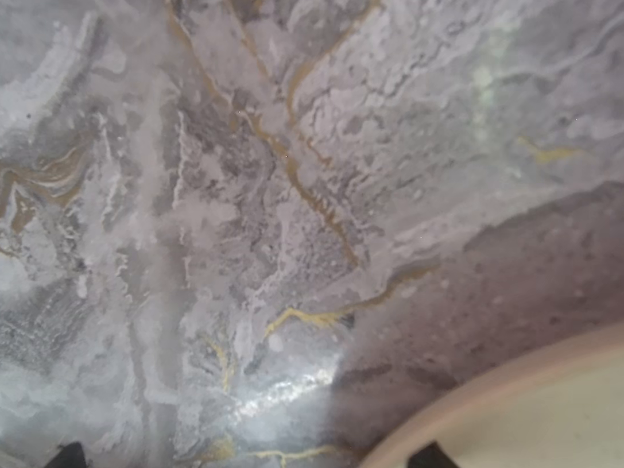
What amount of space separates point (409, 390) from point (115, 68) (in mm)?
108

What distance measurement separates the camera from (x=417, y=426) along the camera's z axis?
0.099 metres

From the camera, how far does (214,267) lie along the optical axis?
0.338ft

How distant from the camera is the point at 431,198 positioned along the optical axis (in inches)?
3.59

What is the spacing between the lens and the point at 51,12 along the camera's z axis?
89 millimetres

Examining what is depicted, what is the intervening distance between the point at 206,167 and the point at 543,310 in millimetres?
83

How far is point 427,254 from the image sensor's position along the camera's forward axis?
0.095 metres

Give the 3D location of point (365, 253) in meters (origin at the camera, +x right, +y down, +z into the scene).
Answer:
(0.012, 0.005, 0.097)

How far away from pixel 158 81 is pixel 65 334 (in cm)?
8.5

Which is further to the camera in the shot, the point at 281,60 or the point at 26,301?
the point at 26,301

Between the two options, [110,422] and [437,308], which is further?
[110,422]

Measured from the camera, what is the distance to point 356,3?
3.22 inches

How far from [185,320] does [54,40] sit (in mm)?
79

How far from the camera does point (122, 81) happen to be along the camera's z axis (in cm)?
9.2

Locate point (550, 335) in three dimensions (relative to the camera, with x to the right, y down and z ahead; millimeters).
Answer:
(52, 22, 97)

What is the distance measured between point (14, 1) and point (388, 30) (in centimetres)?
9.3

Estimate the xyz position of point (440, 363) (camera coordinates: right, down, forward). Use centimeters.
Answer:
(3.1, 3.0, 10.2)

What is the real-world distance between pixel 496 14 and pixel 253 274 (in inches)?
2.86

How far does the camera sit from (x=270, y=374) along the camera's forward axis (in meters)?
0.110

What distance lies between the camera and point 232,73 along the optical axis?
0.088 metres
